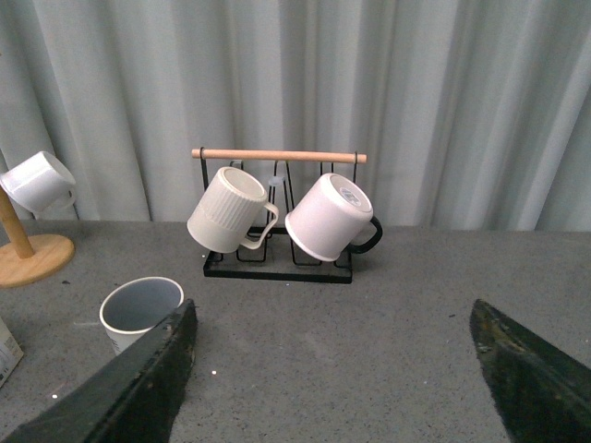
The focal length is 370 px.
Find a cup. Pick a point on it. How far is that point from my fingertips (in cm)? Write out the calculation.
Where the fingertips would meet: at (324, 308), depth ≈ 10.0 cm
Cup: at (233, 200), depth ≈ 47.4 cm
Forward = object depth - fingertip depth = 47.4 - 10.0 = 37.4 cm
Right of the fingertips ≈ -8.9 cm
Down from the fingertips ≈ -5.5 cm
Total distance = √(forward² + right² + down²) = √(37.4² + (-8.9)² + (-5.5)²) = 38.8 cm
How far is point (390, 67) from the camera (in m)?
0.61
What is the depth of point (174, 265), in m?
0.59
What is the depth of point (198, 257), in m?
0.60
